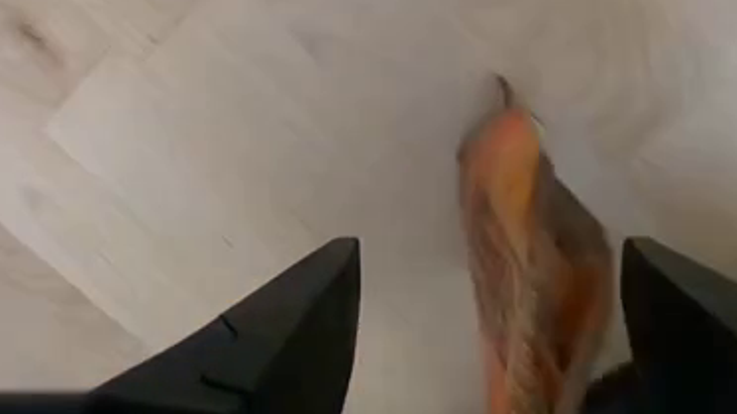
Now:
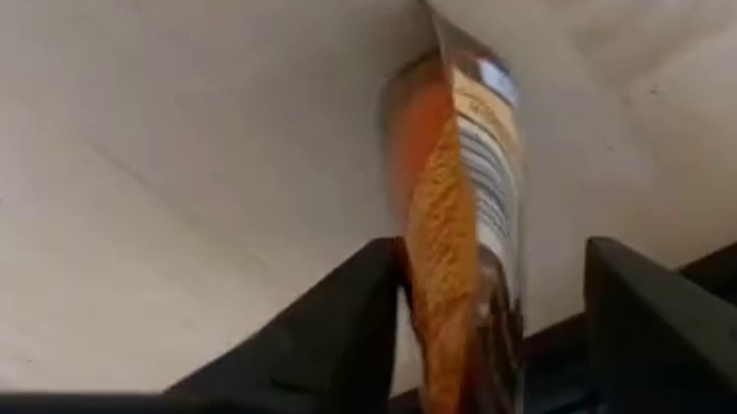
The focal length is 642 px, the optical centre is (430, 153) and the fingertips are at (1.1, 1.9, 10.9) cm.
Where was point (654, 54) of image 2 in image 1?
[638, 135]
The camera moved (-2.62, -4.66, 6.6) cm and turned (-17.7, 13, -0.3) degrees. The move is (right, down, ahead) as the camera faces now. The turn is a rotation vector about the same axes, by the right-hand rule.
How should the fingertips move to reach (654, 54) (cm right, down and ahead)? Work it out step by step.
In image 1: (638, 135)
Lens distortion: small
Without the rotation = (638, 135) rotated by (17.7, -13, 0.3) degrees = (492, -66)
Shift in x = 492 - 654 = -162 px
Pixels from centre = 492 - 430 = 62 px
Depth = (focal length · move right - pixels from centre · move ahead) / shift = (642 · (-2.62) - 62 · 6.6) / (-162) = (-1682.04 - 409.2) / (-162) = -2091.24 / (-162) = 12.9 cm
Right of the camera = (x - centre x) · depth / focal length = (654 - 430) · 12.9 / 642 = 4.5 cm
Down from the camera = (y - centre y) · depth / focal length = (54 - 153) · 12.9 / 642 = -2.0 cm
Offset = (right, down, depth) - fingertips = (4.5, -2.0, 12.9) - (1.1, 1.9, 10.9) = (3.4, -3.9, 2.0) cm
Between the fingers? no
